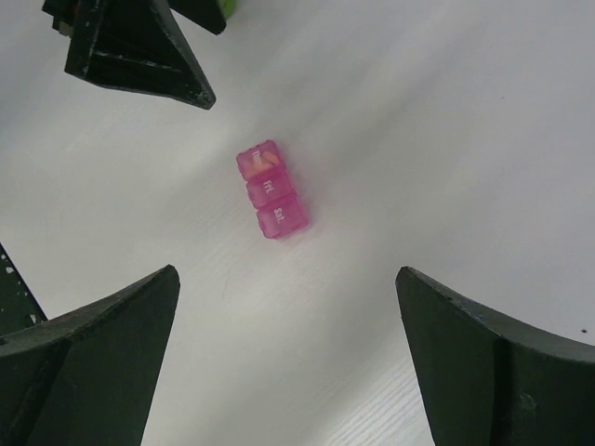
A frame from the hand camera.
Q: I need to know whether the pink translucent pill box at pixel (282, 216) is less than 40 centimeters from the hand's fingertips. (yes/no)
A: yes
